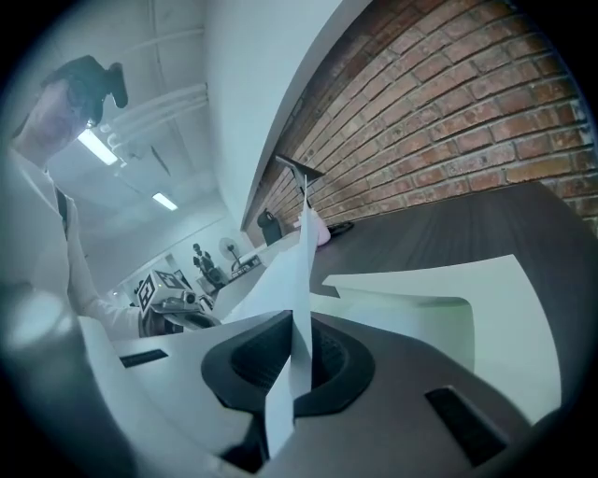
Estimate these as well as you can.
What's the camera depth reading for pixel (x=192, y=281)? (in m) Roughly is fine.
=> 4.0 meters
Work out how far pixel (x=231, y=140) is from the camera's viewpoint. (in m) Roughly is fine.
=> 1.2 meters
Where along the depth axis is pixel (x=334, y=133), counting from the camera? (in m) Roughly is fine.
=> 0.5 meters
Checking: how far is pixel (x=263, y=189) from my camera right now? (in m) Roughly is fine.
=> 1.5 meters
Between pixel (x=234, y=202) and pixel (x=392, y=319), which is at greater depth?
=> pixel (x=234, y=202)
